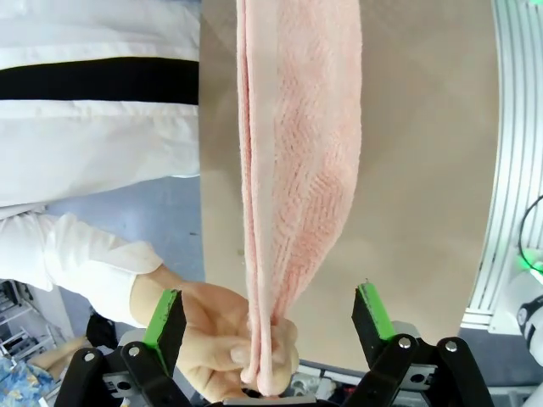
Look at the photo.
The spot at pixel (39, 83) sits 325 millimeters from the camera.
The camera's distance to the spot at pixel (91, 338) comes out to 2285 millimeters.
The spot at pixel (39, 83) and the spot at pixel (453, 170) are 679 millimeters apart.
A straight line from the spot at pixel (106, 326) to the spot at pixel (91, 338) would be 199 millimeters long.
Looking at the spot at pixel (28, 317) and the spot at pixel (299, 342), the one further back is the spot at pixel (28, 317).
